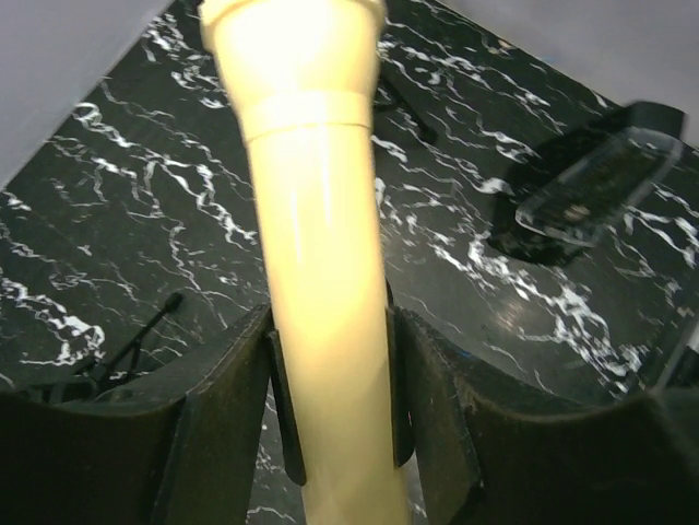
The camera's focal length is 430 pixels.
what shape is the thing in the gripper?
long tube, wider at the top end
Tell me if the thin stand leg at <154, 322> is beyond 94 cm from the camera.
no
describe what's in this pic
A gripper with dark fingers holds a long cream-colored object over a black surface with white marble veining, with a few black items lying around on it.
